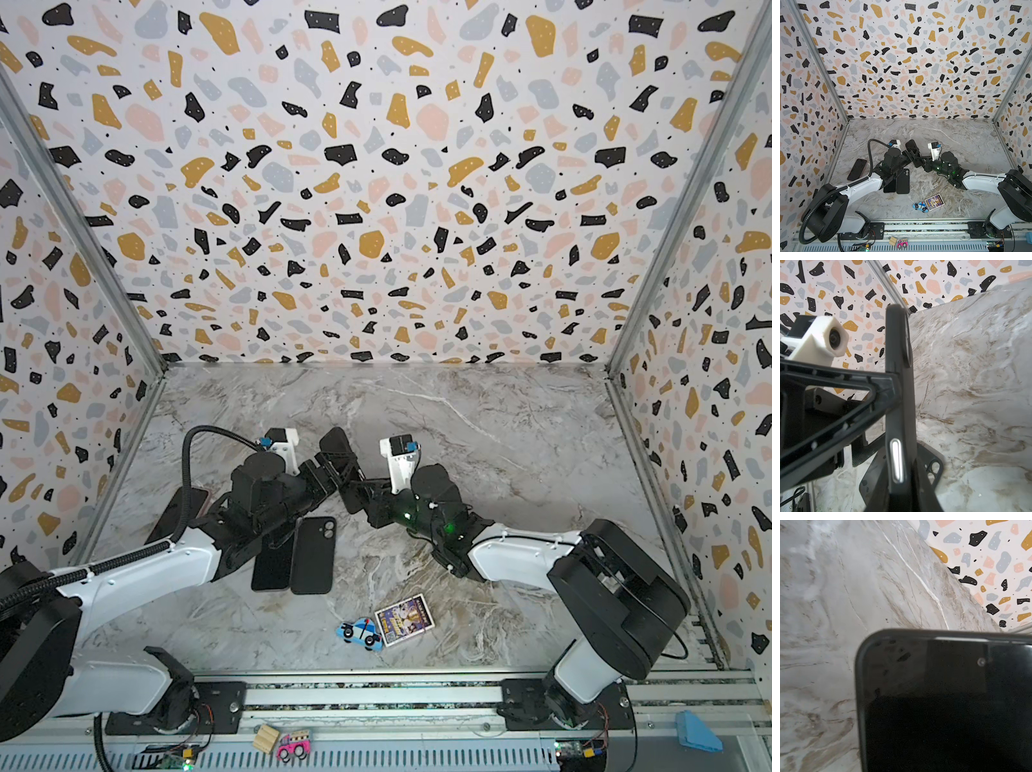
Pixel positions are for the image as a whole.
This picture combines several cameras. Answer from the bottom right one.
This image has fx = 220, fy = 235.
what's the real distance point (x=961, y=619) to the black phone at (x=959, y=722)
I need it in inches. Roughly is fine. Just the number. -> 18
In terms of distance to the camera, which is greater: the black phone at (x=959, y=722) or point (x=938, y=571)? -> point (x=938, y=571)
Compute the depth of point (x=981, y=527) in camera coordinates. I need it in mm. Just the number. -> 474
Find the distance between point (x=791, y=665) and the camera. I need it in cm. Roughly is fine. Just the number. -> 22
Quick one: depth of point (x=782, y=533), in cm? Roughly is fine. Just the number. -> 26
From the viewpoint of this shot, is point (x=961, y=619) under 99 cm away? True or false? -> true
